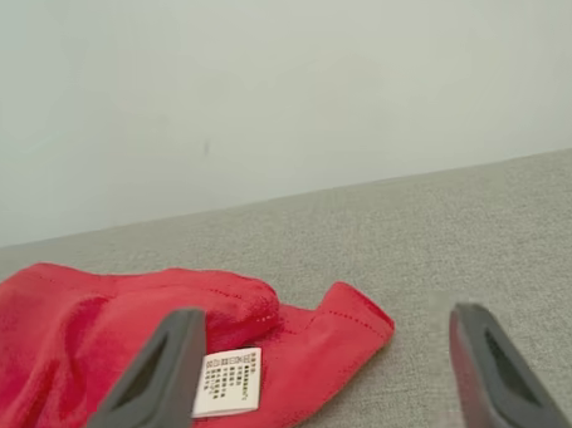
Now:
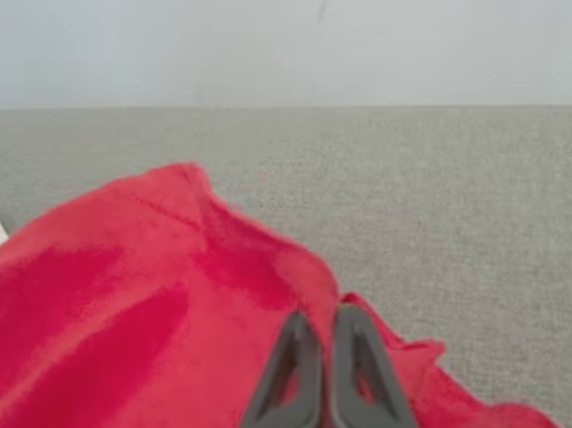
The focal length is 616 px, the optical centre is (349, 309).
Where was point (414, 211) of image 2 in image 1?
[272, 255]
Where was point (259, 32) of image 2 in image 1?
[157, 168]
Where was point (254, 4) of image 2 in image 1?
[150, 148]
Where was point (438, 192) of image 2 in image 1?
[288, 242]
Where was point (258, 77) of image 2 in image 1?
[162, 202]
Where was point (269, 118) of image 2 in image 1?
[170, 222]
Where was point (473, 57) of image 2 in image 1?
[326, 161]
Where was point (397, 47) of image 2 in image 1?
[267, 162]
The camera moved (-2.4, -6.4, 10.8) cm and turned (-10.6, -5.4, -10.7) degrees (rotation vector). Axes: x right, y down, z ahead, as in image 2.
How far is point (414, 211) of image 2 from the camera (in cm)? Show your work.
Same point in image 1: (272, 255)
Lens distortion: small
Without the rotation = (272, 255) rotated by (10.6, 5.4, 10.7) degrees = (351, 130)
Parallax in y = 130 − 211 = -81 px
Pixels from centre = 130 − 309 = -179 px
Depth = (focal length × move down − pixels from centre × move ahead) / parallax = (616 × (-6.4) − (-179) × 10.8) / (-81) = (-3942.4 − (-1933.2)) / (-81) = -2009.2 / (-81) = 24.8 cm
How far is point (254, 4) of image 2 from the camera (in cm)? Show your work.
Same point in image 1: (150, 148)
Lens distortion: small
Without the rotation = (150, 148) rotated by (10.6, 5.4, 10.7) degrees = (246, -7)
Parallax in y = -7 − 4 = -11 px
Pixels from centre = -7 − 309 = -316 px
Depth = (focal length × move down − pixels from centre × move ahead) / parallax = (616 × (-6.4) − (-316) × 10.8) / (-11) = (-3942.4 − (-3412.8)) / (-11) = -529.6 / (-11) = 48.1 cm
